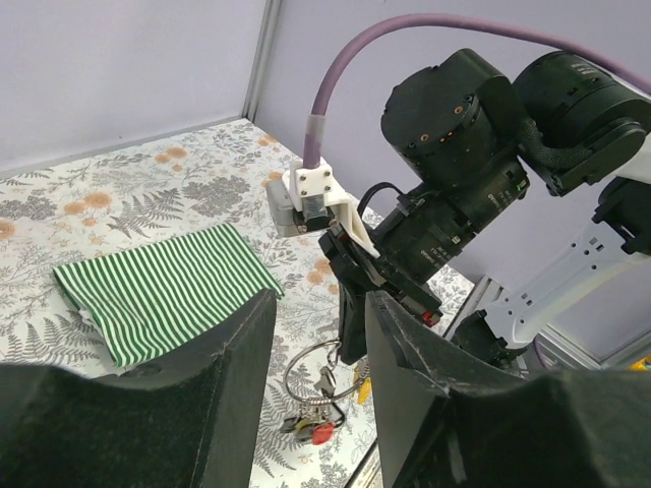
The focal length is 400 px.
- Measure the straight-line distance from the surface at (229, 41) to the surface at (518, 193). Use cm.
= 82.2
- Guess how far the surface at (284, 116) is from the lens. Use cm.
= 102.2
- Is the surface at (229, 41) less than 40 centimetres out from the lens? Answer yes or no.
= no
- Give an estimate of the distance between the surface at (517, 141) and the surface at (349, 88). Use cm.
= 71.5
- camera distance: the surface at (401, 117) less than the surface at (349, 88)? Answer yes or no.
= yes
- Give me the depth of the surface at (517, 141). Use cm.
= 24.3
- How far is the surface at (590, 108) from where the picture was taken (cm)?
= 23.0
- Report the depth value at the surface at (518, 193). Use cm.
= 26.7
